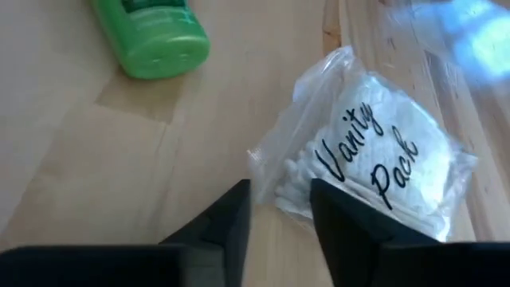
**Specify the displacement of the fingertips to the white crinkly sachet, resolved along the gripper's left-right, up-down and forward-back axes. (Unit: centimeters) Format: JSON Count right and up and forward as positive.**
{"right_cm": 3.7, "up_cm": 1.4, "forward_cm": 0.5}

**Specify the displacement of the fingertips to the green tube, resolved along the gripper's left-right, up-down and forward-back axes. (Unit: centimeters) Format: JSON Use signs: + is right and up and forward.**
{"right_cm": -5.2, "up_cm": 5.9, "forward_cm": 1.1}

